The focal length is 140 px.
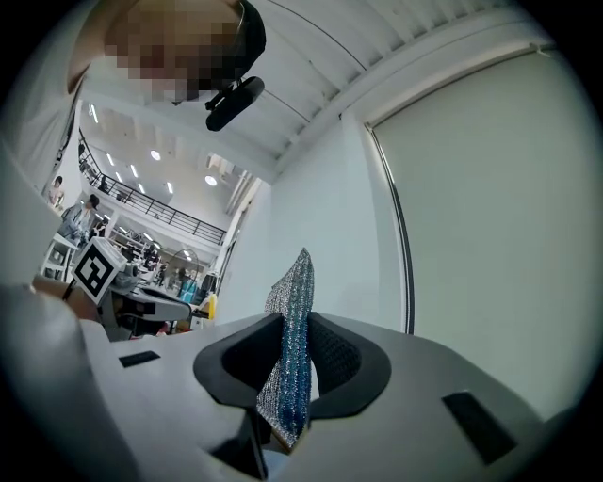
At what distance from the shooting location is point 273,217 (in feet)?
3.97

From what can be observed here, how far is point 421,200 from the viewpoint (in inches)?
18.82

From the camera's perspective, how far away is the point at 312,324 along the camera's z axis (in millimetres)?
95

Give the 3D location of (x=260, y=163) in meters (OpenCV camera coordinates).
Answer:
(-0.470, -0.928, 1.533)

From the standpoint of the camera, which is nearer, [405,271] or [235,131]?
[405,271]

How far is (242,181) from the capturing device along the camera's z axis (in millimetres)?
4623

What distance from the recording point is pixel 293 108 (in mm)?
1113

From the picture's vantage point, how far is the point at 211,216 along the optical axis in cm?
527.8

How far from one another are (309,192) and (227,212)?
19.335 ft

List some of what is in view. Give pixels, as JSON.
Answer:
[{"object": "silver-blue mesh scrubber", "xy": [290, 324]}]

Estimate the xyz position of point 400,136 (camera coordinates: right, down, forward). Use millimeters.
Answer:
(620, -654, 654)

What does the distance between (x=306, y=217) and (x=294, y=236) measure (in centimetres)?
12.3

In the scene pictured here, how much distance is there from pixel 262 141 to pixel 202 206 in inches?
194.19

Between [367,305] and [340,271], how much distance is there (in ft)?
0.49

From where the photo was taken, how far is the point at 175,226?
15.138ft

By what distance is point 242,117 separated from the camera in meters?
1.20

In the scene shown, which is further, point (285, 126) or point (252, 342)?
point (285, 126)
